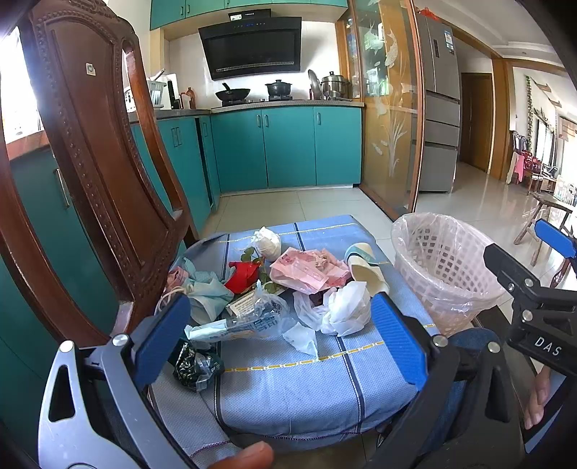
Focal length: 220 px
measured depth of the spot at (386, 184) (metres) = 1.46
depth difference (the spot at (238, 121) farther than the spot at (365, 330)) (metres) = 1.34
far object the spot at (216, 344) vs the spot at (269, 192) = spot at (269, 192)
